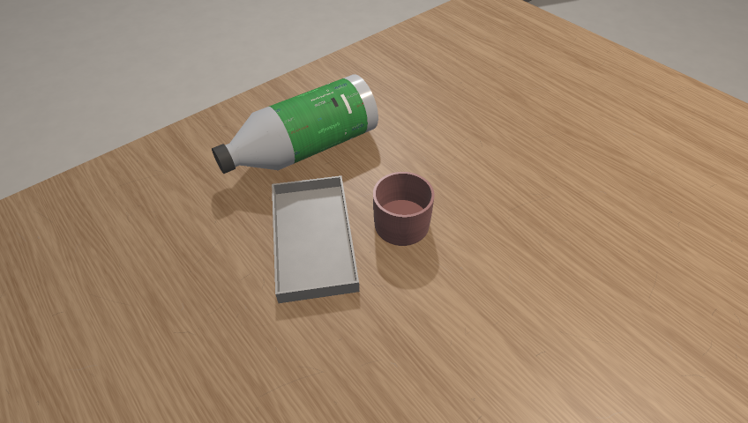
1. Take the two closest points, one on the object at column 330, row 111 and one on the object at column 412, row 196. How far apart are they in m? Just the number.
0.09
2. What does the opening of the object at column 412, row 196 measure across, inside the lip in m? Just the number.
0.05
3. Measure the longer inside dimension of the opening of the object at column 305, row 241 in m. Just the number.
0.13
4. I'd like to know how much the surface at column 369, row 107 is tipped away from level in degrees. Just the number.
63
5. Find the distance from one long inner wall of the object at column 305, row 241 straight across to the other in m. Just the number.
0.07
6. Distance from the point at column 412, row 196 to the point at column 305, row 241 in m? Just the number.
0.12
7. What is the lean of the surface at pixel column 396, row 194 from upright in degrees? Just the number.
2
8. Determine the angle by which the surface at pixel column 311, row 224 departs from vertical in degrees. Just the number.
90
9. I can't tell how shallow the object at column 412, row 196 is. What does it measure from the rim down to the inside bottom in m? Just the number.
0.04
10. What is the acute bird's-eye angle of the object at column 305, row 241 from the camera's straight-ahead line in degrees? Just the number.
9
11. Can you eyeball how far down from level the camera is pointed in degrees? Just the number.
50
